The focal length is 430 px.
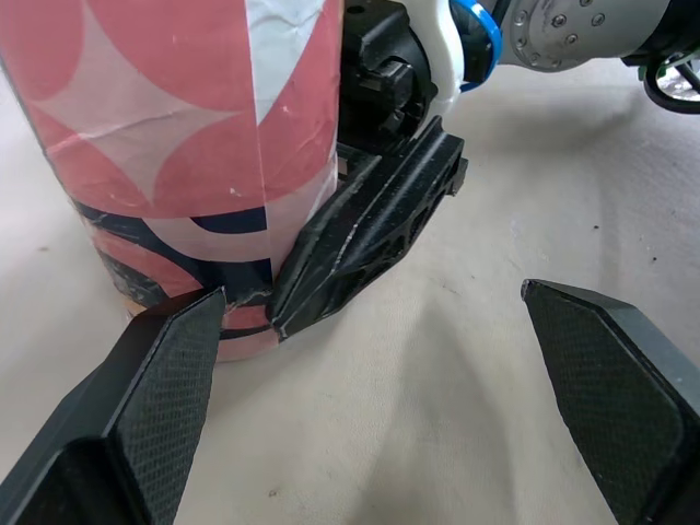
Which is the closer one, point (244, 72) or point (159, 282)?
point (244, 72)

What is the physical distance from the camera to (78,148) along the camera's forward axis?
0.243ft

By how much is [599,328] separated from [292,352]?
8.4 cm

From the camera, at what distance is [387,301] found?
14.3cm

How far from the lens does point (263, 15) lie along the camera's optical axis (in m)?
0.07

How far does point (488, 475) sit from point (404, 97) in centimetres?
10.6

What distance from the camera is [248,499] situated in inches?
3.93

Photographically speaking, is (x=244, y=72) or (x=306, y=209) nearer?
(x=244, y=72)

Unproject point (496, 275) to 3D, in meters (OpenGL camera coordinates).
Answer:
(0.051, -0.005, -0.151)

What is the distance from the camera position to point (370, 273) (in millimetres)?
109

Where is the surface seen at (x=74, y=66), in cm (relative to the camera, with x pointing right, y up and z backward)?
(-4.2, 3.0, -6.5)

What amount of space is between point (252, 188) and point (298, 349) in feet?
0.20

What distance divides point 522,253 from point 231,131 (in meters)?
0.12

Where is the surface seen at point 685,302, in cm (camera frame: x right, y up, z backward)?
(11.3, -1.4, -14.2)

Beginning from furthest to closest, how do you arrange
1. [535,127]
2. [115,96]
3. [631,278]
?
[535,127] > [631,278] > [115,96]

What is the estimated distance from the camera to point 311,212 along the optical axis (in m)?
0.10

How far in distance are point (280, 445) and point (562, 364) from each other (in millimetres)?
70

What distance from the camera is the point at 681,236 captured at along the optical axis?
6.52 inches

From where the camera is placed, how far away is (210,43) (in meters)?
0.07

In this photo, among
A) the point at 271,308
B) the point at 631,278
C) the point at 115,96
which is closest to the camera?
the point at 115,96

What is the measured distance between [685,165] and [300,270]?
206 mm

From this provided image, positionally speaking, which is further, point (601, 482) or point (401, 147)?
point (401, 147)

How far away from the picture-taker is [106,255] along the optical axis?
0.10 meters
